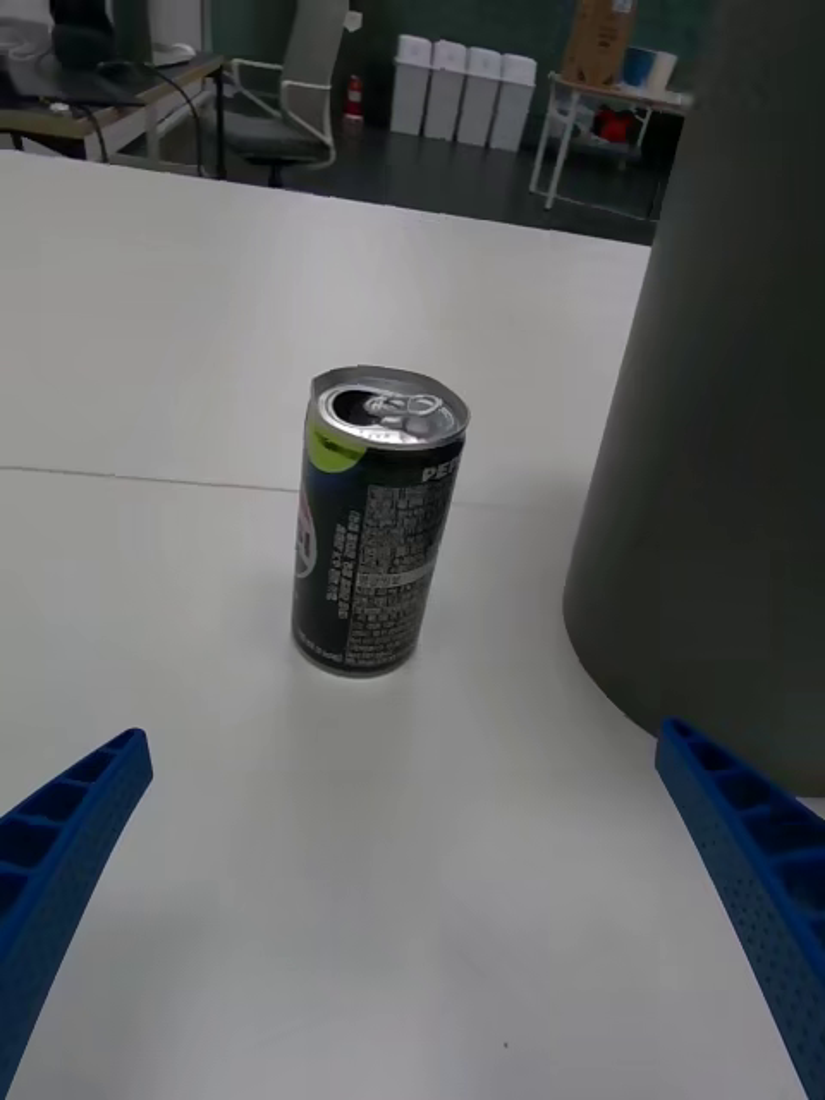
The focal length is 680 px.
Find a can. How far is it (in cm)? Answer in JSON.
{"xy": [378, 468], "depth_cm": 20.0}
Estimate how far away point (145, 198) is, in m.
0.703
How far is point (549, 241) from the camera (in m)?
0.804
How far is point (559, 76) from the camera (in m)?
3.955
